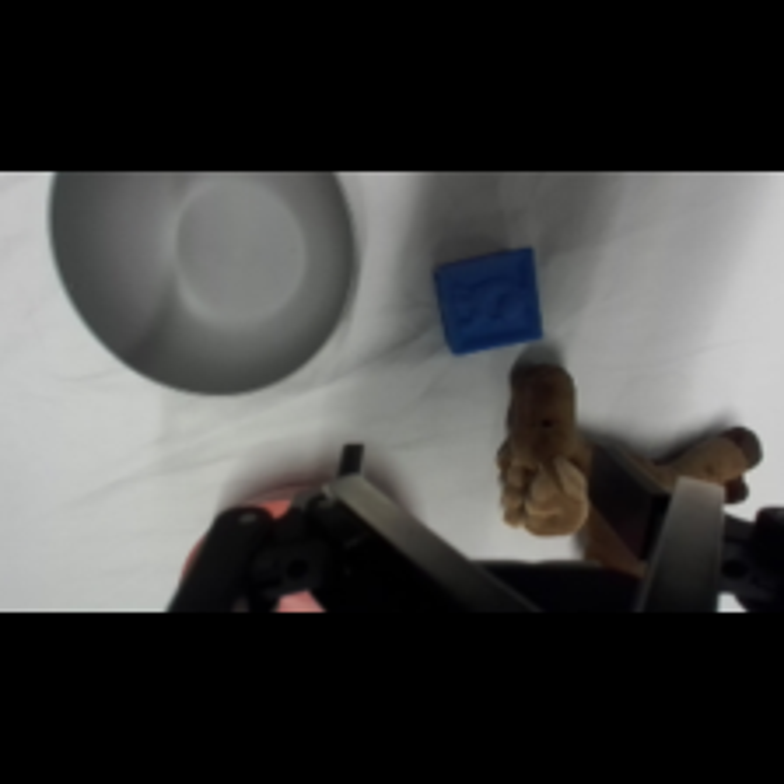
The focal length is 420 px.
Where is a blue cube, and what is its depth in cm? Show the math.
Location: (488, 302)
Endpoints: (441, 312), (537, 292)
Span in the image = sqrt((537 - 441)**2 + (312 - 292)**2) = 98 px
True span ~ 5.9 cm
Depth = focal length * true span / span in the image = 420 * 5.9 / 98 = 25.3 cm
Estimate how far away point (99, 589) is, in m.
0.375
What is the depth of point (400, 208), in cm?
29.1
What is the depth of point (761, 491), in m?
0.337
